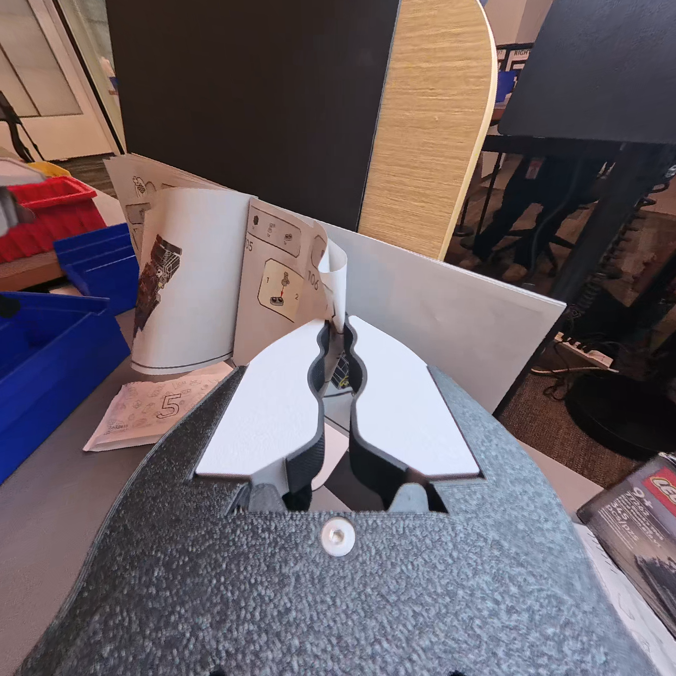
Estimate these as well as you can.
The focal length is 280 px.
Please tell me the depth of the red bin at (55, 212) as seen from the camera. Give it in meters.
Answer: 0.632 m
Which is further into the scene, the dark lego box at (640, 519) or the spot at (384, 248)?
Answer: The dark lego box at (640, 519)
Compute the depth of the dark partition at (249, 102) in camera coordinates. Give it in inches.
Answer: 6.8 in
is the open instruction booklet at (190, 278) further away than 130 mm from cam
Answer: Yes
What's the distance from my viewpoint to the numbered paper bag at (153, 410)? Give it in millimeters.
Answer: 389 mm
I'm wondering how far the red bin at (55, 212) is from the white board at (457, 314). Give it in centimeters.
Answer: 88.9 cm
